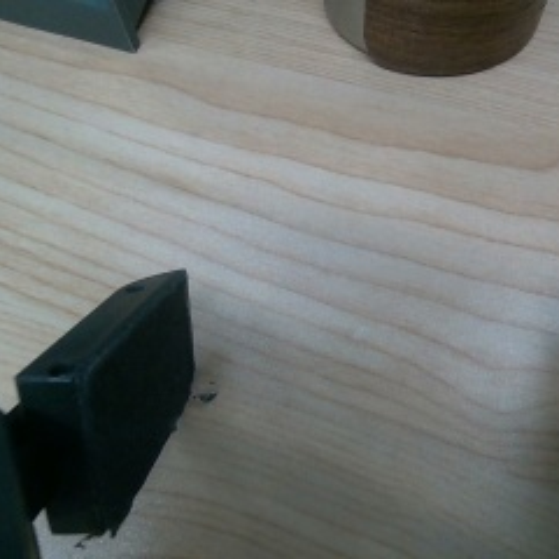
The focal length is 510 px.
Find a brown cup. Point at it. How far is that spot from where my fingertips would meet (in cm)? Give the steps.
Where the fingertips would meet: pixel (381, 308), depth ≈ 11.2 cm
Brown cup: pixel (427, 38), depth ≈ 12.9 cm
Ahead = object depth − fingertip depth = 12.9 − 11.2 = 1.7 cm
Right of the fingertips ≈ 1.3 cm
Down from the fingertips ≈ -6.8 cm
Distance = √(ahead² + right² + down²) = √(1.7² + 1.3² + (-6.8)²) = 7.1 cm
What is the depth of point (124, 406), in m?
0.07
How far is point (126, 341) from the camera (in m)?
0.07
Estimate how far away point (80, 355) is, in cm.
6.3
